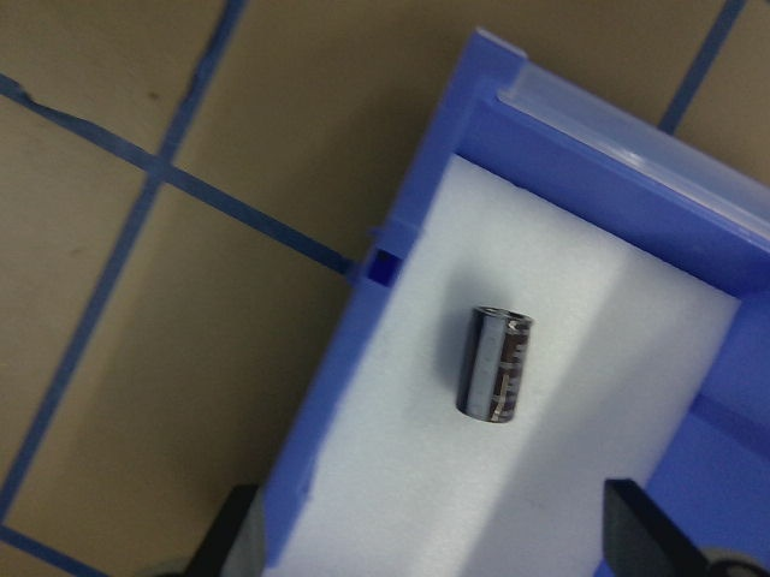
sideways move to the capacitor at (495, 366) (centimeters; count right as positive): 4.3
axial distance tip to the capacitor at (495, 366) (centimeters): 13.1
